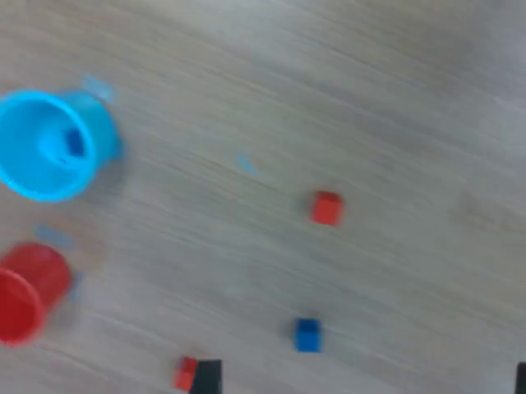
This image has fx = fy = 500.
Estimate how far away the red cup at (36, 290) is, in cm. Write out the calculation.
True size ≈ 9.7 cm
Opposite edges: (36, 243), (36, 332)
Size in the image = 332 - 243 = 89 px
Distance = focal length · true size / size in the image = 500 · 9.7 / 89 = 54.5 cm
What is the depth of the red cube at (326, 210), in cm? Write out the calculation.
True size ≈ 3.2 cm
Opposite edges: (324, 223), (330, 192)
Size in the image = √((330 - 324)² + (223 - 192)²) = 32 px
Distance = focal length · true size / size in the image = 500 · 3.2 / 32 = 50.0 cm
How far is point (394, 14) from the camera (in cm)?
43.4
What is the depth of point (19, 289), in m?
0.573
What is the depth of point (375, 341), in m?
0.554
